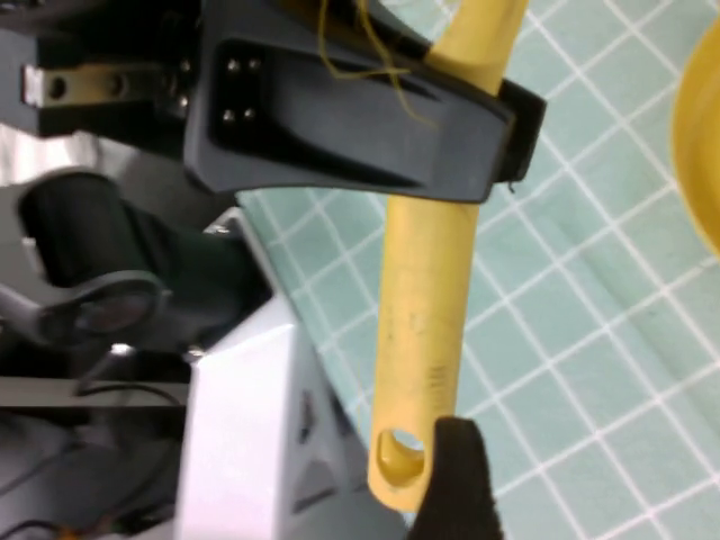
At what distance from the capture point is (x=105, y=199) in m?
0.440

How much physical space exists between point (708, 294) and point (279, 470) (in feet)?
1.039

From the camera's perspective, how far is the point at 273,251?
54.7 centimetres

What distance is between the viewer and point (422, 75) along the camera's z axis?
0.464 ft

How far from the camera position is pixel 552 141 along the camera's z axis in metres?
0.441

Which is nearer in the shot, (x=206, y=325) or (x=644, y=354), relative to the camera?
(x=644, y=354)

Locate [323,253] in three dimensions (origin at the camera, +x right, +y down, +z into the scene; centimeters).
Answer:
(-2.6, -2.4, 52.2)

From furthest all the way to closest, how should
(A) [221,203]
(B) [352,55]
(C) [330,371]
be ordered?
(A) [221,203] > (C) [330,371] > (B) [352,55]

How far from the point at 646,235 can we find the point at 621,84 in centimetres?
9.7

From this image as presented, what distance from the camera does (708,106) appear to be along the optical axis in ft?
1.259

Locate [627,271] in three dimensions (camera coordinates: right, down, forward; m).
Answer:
(0.159, -0.008, 0.404)

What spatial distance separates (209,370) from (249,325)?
0.054 meters

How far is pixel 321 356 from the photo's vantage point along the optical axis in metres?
0.511

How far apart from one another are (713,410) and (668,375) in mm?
28

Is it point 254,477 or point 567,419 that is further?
point 254,477

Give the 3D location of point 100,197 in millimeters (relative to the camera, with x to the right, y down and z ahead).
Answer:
(-164, -56, 438)

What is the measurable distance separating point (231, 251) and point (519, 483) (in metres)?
0.262

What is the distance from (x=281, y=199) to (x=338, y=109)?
40.7 cm

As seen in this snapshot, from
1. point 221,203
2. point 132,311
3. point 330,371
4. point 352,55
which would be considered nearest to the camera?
point 352,55

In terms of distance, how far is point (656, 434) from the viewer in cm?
38.3

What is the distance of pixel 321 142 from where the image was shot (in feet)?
0.507

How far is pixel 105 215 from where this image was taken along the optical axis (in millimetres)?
433

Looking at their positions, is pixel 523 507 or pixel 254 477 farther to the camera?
pixel 254 477
